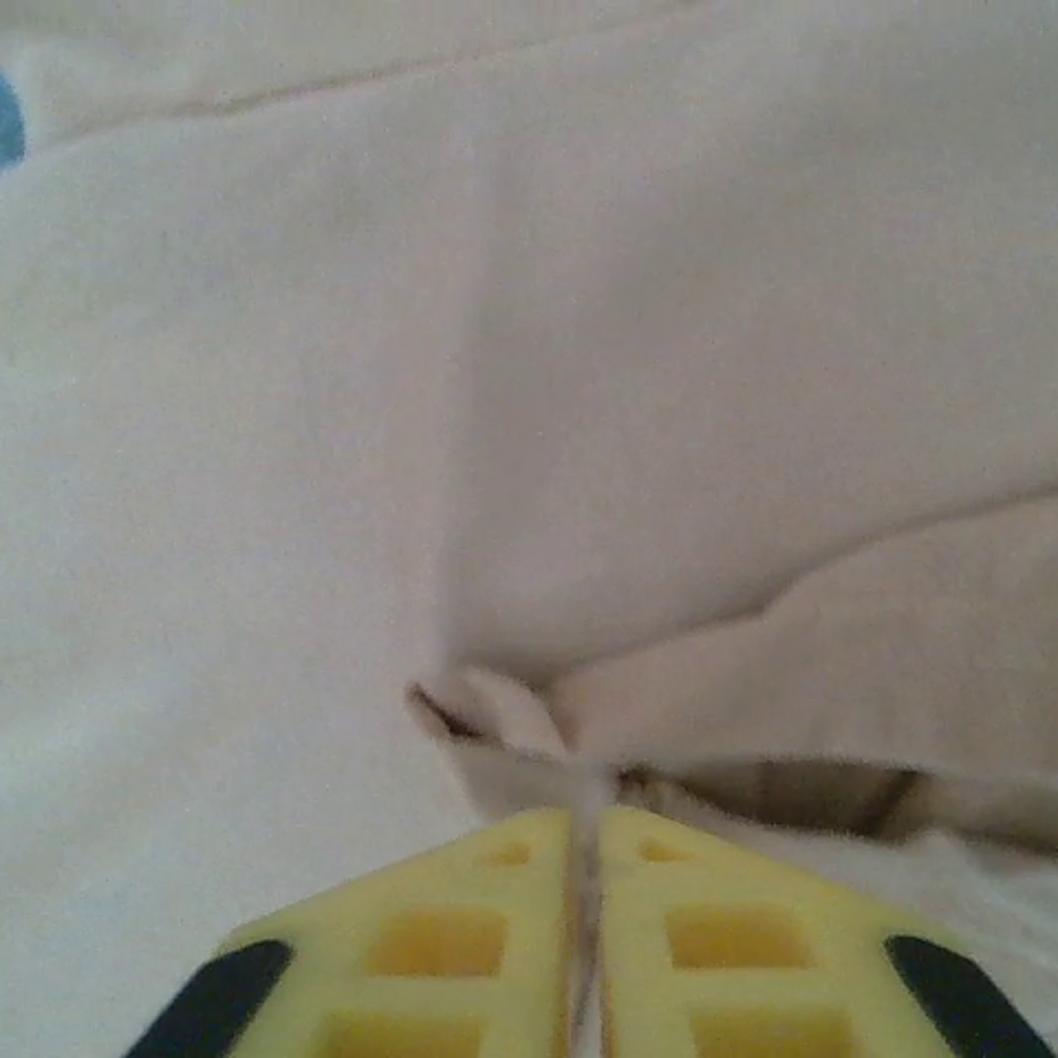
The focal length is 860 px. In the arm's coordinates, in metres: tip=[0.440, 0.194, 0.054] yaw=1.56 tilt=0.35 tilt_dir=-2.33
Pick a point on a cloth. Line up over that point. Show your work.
Cloth: at (587, 772)
Spot straight below the gripper: (628, 754)
Error right in the image: about -0.005 m
Error up in the image: about -0.002 m
Image right, in the arm's axes = (cos(yaw), sin(yaw)) = (cos(1.56), sin(1.56)) = (0.011, 1.000)
Image up, in the arm's axes = (-sin(yaw), cos(yaw)) = (-1.000, 0.011)
Move = error right * image right + error up * image up = -0.005 * (0.011, 1.000) + (-0.002) * (-1.000, 0.011) = (0.002, -0.005) m
New position = tip + move = (0.440, 0.194) + (0.002, -0.005) = (0.442, 0.189) m
Distance to move = sqrt(0.002^2 + (-0.005)^2) = 0.005 m
Lined up to begin with (within 0.02 m)? 0.005 < 0.02, so yes
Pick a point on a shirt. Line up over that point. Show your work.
Shirt: at (926, 662)
Spot straight below the gripper: (628, 754)
Error right in the image: about 0.037 m
Error up in the image: about 0.014 m
Image right, in the arm's axes = (cos(yaw), sin(yaw)) = (cos(1.56), sin(1.56)) = (0.011, 1.000)
Image up, in the arm's axes = (-sin(yaw), cos(yaw)) = (-1.000, 0.011)
Move = error right * image right + error up * image up = 0.037 * (0.011, 1.000) + 0.014 * (-1.000, 0.011) = (-0.014, 0.037) m
New position = tip + move = (0.440, 0.194) + (-0.014, 0.037) = (0.426, 0.231) m
Distance to move = sqrt((-0.014)^2 + 0.037^2) = 0.040 m
Lined up to begin with (within 0.02 m)? 0.040 >= 0.02, so no
